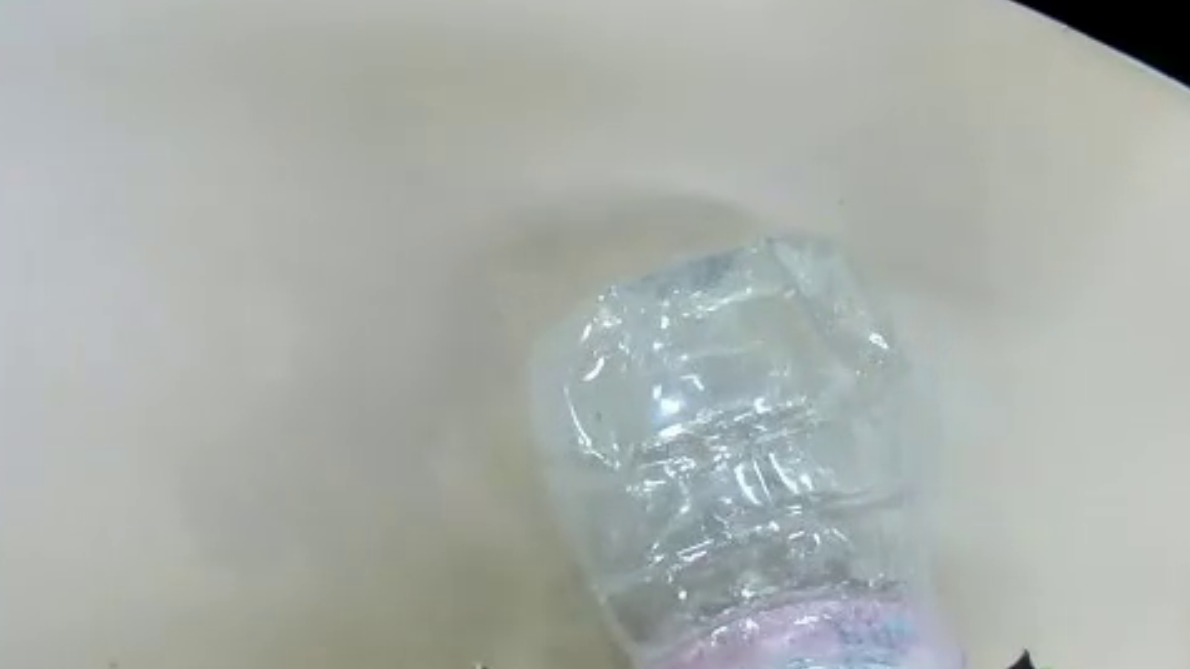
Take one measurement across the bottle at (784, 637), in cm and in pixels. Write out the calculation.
Physical size: about 4.5 cm
Opposite edges: (632, 664), (938, 610)
Size in the image = sqrt((938 - 632)^2 + (664 - 610)^2) = 311 px
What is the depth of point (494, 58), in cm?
14.0
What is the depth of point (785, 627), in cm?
11.9
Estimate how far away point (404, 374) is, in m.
0.148
